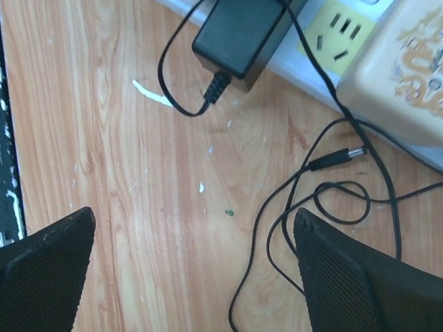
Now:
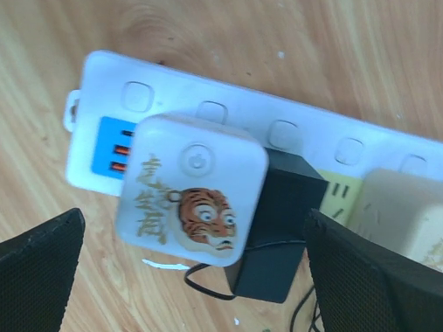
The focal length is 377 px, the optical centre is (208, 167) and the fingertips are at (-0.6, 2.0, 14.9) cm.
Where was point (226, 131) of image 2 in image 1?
out of view
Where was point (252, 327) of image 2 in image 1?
[216, 201]
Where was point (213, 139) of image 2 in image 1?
out of view
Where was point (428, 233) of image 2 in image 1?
out of view
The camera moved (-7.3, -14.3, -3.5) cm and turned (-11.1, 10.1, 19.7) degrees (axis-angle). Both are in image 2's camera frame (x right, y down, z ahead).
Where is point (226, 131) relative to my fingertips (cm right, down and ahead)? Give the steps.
In image 1: out of view, so can't triangulate
Depth ≈ 16.1 cm
Right of the camera = (x - centre x) · depth / focal length = (226 - 208) · 16.1 / 377 = 0.8 cm
Down from the camera = (y - centre y) · depth / focal length = (131 - 167) · 16.1 / 377 = -1.5 cm
Offset = (right, down, depth) - fingertips = (0.8, -1.5, 16.1) - (-0.6, 2.0, 14.9) = (1.4, -3.5, 1.2) cm
Between the fingers? no
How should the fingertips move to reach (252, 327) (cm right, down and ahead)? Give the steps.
In image 1: (216, 201)
Lens distortion: small
With the camera's turn undone = (216, 201) rotated by (11.1, -10.1, -19.7) degrees = (149, 136)
Parallax in y = 136 - 327 = -191 px
Pixels from centre = 136 - 167 = -31 px
Depth = (focal length · move down - pixels from centre · move ahead) / parallax = (377 · (-14.3) - (-31) · (-3.5)) / (-191) = (-5391.1 - 108.5) / (-191) = -5499.6 / (-191) = 28.8 cm
Right of the camera = (x - centre x) · depth / focal length = (252 - 208) · 28.8 / 377 = 3.4 cm
Down from the camera = (y - centre y) · depth / focal length = (327 - 167) · 28.8 / 377 = 12.2 cm
Offset = (right, down, depth) - fingertips = (3.4, 12.2, 28.8) - (-0.6, 2.0, 14.9) = (4.0, 10.2, 13.9) cm
Between the fingers? no
